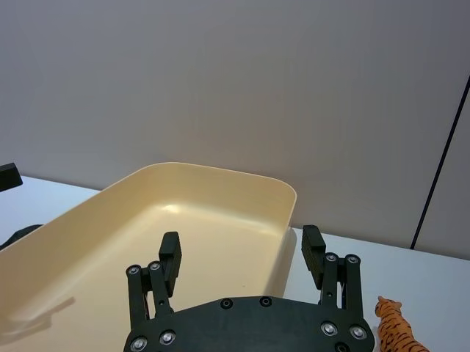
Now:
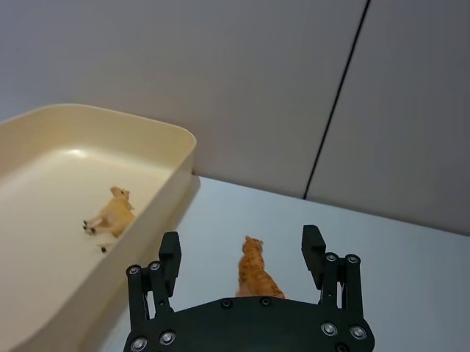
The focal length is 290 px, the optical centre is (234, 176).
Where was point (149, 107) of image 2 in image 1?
[243, 161]
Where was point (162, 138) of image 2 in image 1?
[256, 190]
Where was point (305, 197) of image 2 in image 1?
[412, 247]
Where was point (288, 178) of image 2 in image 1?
[395, 227]
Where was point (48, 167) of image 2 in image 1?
[147, 224]
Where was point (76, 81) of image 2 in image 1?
[173, 141]
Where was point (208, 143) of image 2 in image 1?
[304, 193]
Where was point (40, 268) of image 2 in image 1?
hidden
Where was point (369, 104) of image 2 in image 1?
out of view
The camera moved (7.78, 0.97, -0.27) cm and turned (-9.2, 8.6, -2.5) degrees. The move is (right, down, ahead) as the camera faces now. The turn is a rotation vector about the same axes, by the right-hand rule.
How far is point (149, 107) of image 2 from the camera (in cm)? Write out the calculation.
In image 1: (243, 161)
Lens distortion: small
Corrected for the turn = (243, 161) rotated by (9.2, -8.6, 2.5) degrees = (201, 113)
Shift in x = 201 - 149 = 52 px
Pixels from centre = 201 - 234 = -33 px
Depth = (focal length × move right - pixels from centre × move ahead) / shift = (290 × 7.78 - (-33) × (-0.27)) / 52 = (2256.2 - 8.91) / 52 = 2247.29 / 52 = 43.2 cm
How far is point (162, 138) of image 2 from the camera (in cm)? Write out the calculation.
In image 1: (256, 190)
Lens distortion: small
Corrected for the turn = (256, 190) rotated by (9.2, -8.6, 2.5) degrees = (213, 143)
Shift in x = 213 - 162 = 51 px
Pixels from centre = 213 - 234 = -21 px
Depth = (focal length × move right - pixels from centre × move ahead) / shift = (290 × 7.78 - (-21) × (-0.27)) / 51 = (2256.2 - 5.67) / 51 = 2250.53 / 51 = 44.1 cm
